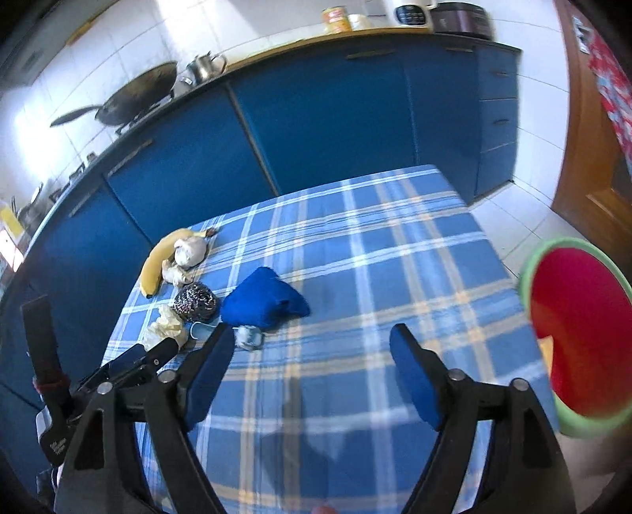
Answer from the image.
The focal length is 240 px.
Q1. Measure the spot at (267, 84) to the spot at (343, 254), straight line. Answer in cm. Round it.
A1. 46 centimetres.

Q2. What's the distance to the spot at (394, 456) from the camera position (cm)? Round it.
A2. 12 centimetres.

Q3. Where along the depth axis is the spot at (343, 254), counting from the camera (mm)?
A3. 257 millimetres.

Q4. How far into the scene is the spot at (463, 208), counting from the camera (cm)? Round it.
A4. 25 centimetres.

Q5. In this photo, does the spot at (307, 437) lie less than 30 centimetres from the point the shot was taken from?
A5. Yes.

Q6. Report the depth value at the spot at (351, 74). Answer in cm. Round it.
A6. 47 centimetres.

